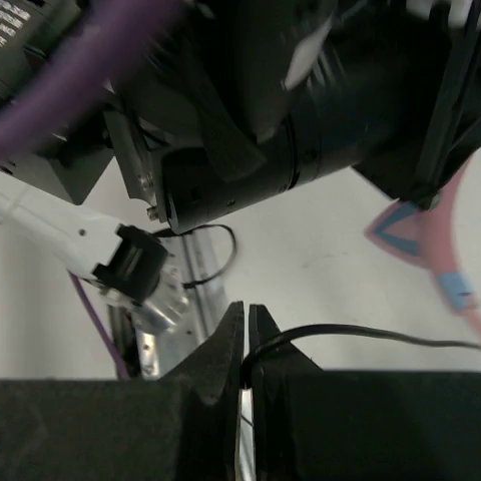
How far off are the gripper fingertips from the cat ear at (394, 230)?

The cat ear at (394, 230) lies roughly 13.7 centimetres from the fingertips.

